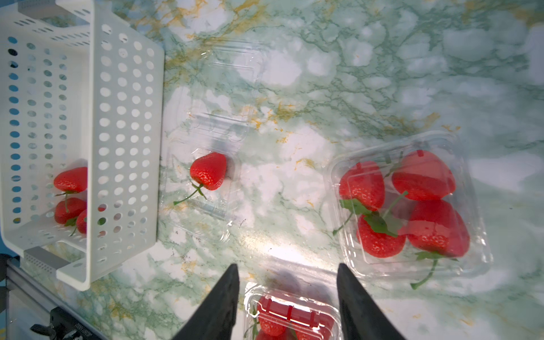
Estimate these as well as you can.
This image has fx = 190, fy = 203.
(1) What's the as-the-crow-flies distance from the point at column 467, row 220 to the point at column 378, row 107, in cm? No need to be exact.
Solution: 12cm
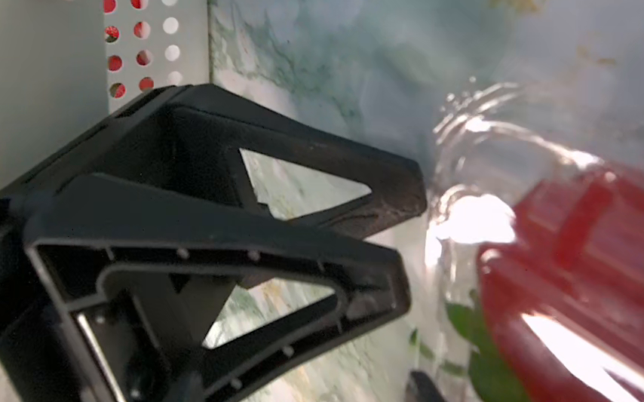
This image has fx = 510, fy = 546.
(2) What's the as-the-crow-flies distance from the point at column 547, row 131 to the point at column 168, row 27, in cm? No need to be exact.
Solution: 20cm
